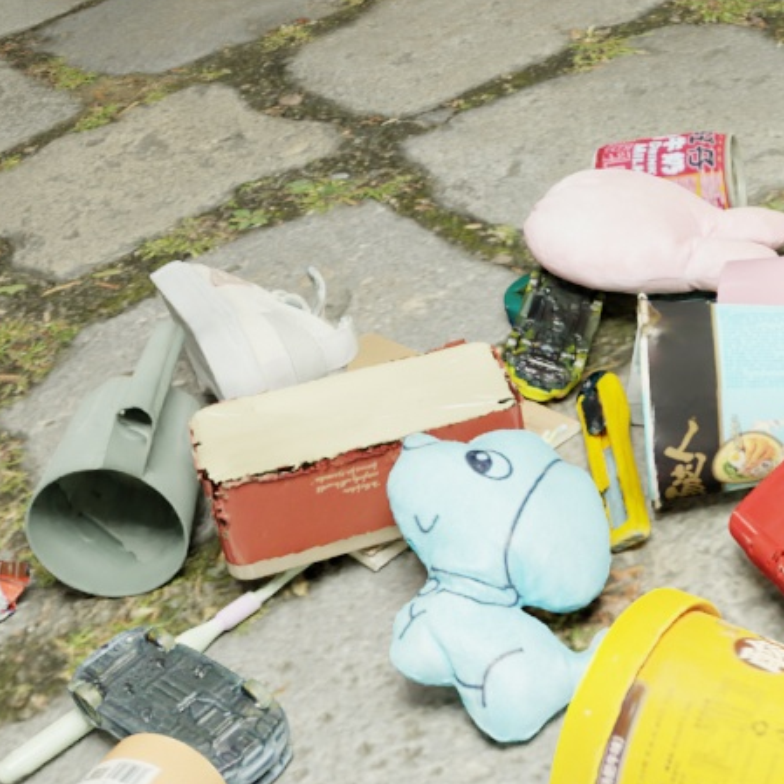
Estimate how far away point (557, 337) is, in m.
0.94
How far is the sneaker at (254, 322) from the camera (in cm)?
96.6
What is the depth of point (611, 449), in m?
0.84
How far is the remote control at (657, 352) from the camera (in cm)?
93.4
